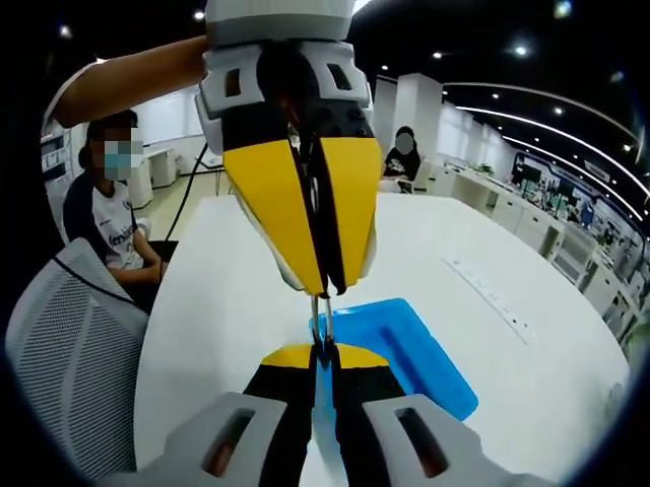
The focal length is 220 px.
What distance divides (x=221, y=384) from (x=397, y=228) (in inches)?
20.44

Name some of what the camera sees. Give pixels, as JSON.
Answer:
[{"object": "tweezers", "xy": [329, 312]}]

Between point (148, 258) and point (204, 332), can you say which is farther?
point (148, 258)

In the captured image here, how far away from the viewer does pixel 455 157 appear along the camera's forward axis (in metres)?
4.147

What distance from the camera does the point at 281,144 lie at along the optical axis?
2.25 inches

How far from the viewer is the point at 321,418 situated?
0.161m

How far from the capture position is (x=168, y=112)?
8.801ft

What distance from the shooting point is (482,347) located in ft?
0.769

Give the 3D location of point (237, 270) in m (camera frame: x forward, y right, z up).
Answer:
(0.340, -0.152, -0.037)

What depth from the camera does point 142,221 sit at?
73.2cm

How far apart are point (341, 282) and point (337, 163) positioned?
1.40 inches

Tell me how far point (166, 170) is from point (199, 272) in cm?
400.3

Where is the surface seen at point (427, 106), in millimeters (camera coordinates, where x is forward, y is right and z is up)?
(3169, 1937, 2768)

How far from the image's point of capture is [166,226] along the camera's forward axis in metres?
1.863

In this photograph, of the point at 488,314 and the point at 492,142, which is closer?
the point at 488,314

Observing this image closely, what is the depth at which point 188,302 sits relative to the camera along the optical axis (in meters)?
0.260

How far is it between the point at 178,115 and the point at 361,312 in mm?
4743

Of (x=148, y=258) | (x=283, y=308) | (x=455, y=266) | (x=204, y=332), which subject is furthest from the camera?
(x=148, y=258)
